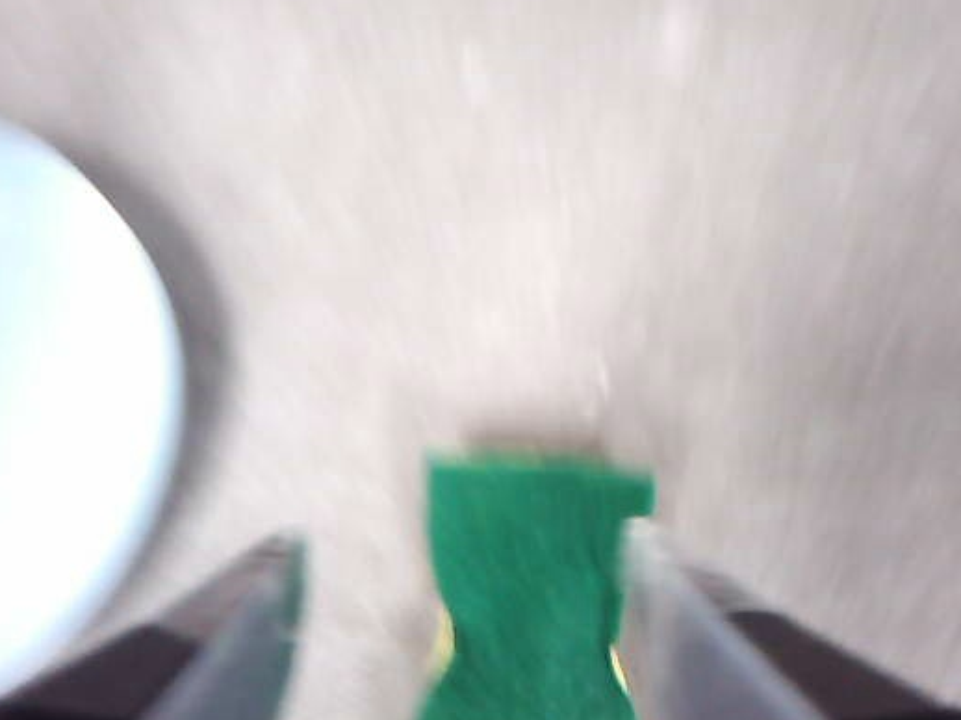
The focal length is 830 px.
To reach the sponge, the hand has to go right.
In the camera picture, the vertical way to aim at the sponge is down.
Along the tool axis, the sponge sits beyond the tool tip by 0.063 m.
